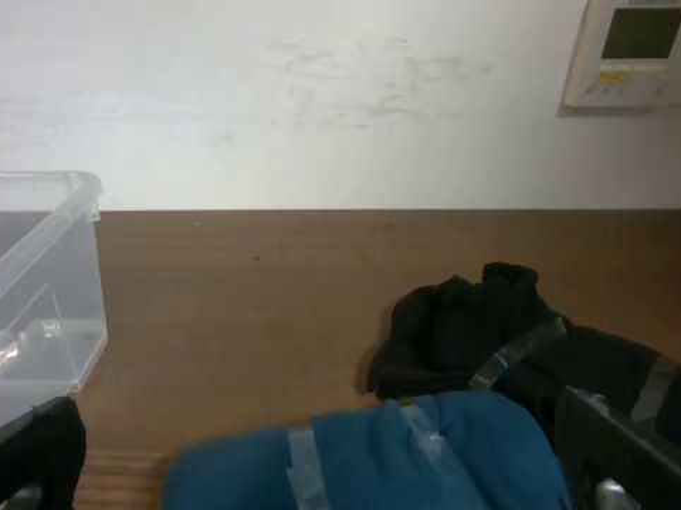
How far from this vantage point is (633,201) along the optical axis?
0.688 m

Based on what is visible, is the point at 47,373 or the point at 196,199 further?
the point at 196,199

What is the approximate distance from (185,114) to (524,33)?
423 mm

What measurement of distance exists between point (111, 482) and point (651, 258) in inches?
23.18

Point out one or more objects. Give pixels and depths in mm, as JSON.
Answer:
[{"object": "wall thermostat", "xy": [653, 50], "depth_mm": 584}]

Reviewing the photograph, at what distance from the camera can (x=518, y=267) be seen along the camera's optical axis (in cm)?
36.7

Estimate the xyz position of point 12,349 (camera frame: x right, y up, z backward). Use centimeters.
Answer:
(-17.1, -4.9, -22.5)

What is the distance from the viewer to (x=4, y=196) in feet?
1.067

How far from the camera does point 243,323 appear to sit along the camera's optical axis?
15.99 inches

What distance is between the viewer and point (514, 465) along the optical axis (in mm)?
215

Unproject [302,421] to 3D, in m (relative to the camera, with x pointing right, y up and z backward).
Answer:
(-0.026, -0.114, -0.314)

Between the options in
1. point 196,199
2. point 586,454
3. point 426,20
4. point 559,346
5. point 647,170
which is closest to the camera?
point 586,454

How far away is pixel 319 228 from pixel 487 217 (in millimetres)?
231

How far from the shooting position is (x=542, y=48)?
57.5 centimetres

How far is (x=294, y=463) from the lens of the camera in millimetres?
206

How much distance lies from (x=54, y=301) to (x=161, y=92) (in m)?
0.368

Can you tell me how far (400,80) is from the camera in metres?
0.574
